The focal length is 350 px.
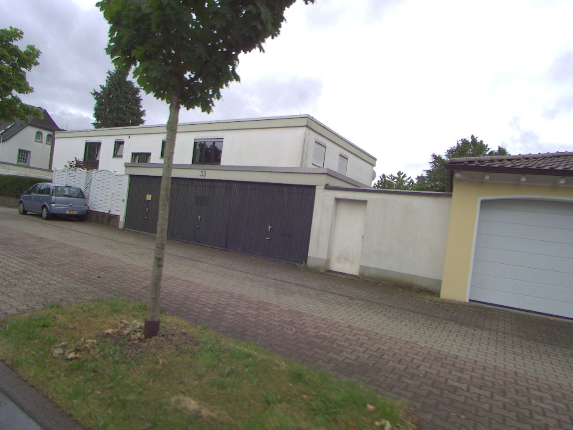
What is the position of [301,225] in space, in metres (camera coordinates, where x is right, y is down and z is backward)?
(0.44, 0.30, -10.49)

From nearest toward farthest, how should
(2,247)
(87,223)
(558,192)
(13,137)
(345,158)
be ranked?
(558,192) → (2,247) → (87,223) → (345,158) → (13,137)

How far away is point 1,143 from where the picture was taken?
130ft

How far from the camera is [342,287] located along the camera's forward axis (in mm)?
7762

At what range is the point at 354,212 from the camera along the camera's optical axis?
32.3 feet

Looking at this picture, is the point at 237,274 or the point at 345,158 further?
the point at 345,158

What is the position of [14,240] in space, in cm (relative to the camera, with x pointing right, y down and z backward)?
(-714, 65, -924)

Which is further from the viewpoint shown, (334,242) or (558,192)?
(334,242)

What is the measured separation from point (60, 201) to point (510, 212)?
55.1 ft

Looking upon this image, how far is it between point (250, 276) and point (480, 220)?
5152mm

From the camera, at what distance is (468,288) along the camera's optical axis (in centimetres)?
744

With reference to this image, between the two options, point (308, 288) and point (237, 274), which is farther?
point (237, 274)

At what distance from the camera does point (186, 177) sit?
13.3 meters

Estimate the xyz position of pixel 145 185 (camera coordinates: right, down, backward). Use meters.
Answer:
(-5.89, -1.19, -14.80)

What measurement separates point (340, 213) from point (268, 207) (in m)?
2.44

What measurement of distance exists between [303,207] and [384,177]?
36708 millimetres

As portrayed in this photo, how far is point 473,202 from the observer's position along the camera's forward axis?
24.6 ft

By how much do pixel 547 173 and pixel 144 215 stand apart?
13423mm

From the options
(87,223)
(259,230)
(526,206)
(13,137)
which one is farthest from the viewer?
(13,137)

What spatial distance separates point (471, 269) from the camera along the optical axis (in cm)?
744

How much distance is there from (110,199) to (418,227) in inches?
544

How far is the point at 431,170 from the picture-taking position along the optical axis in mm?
34760

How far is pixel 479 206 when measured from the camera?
24.5ft
